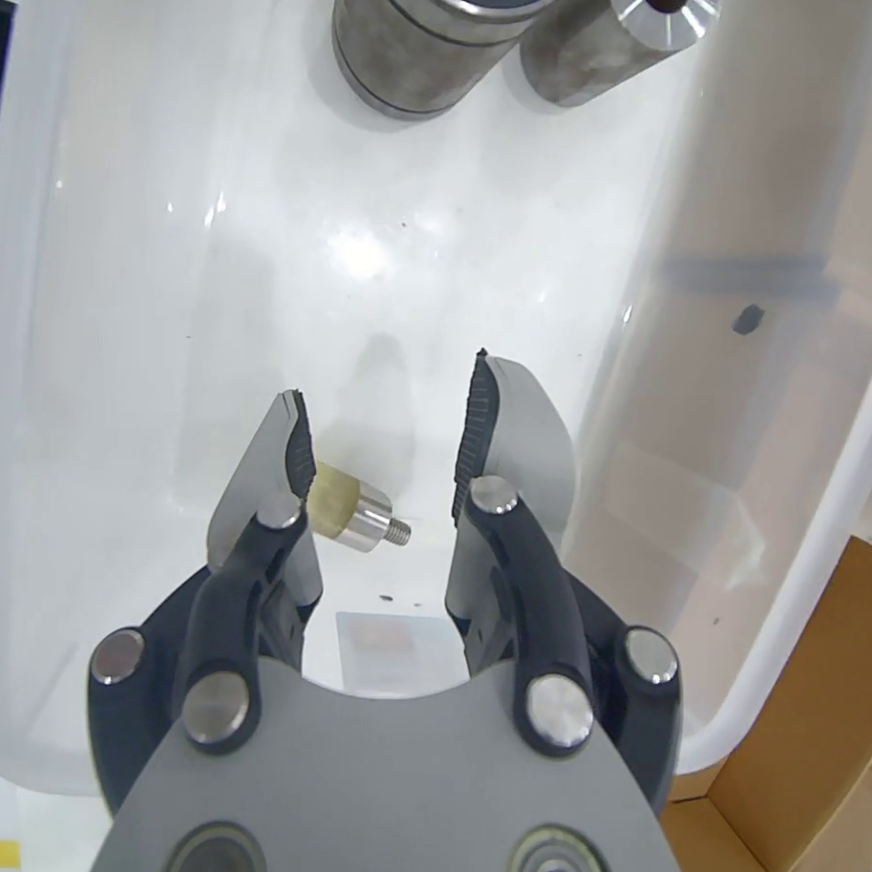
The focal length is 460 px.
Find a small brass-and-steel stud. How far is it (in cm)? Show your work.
Pixel: (351, 514)
Edge pixels: (344, 544), (368, 485)
Size in pixels = √((368 - 344)² + (544 - 485)²) = 64 px
Physical size ≈ 2.4 cm
Depth = focal length × physical size / size in pixels = 460 × 2.4 / 64 = 17.2 cm
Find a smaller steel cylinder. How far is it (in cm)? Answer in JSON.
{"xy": [624, 13], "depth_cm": 11.4}
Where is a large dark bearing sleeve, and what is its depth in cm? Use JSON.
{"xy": [436, 13], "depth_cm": 9.3}
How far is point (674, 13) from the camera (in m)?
0.117
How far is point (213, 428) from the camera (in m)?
0.173
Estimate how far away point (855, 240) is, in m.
0.115
